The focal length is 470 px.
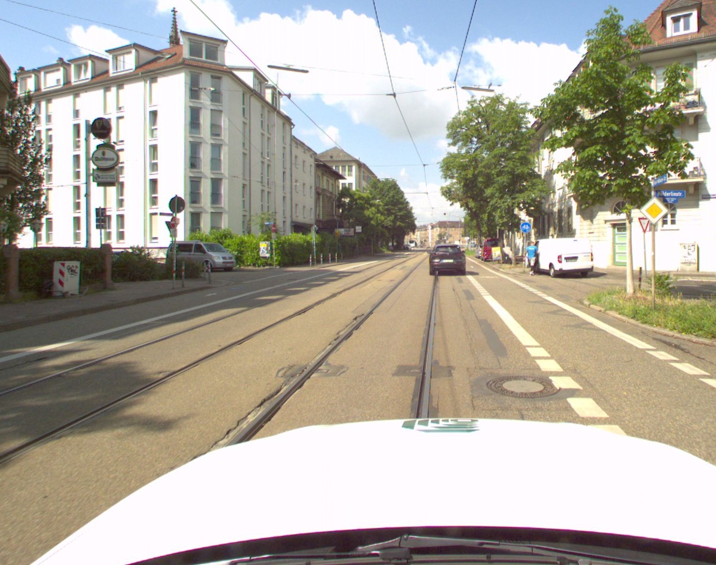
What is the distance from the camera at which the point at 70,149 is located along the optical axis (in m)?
44.9

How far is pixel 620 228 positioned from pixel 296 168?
40725mm

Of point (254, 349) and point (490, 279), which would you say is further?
point (490, 279)

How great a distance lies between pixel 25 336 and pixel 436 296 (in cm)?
904

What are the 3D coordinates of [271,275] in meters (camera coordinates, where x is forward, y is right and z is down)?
(27.40, -4.60, -0.50)

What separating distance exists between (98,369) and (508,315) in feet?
22.8

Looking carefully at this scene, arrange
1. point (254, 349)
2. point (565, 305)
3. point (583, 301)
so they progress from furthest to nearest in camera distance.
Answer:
point (583, 301) > point (565, 305) > point (254, 349)

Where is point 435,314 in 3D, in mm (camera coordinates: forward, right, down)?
(10160, 1762, 673)

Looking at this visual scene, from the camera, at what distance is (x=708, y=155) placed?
64.2ft

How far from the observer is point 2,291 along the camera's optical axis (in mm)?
13864

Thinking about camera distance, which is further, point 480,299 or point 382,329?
point 480,299

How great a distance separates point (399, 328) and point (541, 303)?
4.72m

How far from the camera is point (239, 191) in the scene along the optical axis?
4140 centimetres

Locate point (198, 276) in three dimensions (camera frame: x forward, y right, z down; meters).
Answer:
(24.84, -7.63, -0.37)

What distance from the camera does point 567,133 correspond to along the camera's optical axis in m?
10.7

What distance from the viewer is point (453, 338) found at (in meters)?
7.40

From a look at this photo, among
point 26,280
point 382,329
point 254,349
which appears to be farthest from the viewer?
point 26,280

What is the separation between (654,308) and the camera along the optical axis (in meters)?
8.48

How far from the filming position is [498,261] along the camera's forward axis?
35014 mm

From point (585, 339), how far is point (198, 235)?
34.4 metres

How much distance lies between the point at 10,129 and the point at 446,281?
87.7ft

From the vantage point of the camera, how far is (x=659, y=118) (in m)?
9.09

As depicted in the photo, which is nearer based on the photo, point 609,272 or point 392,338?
point 392,338
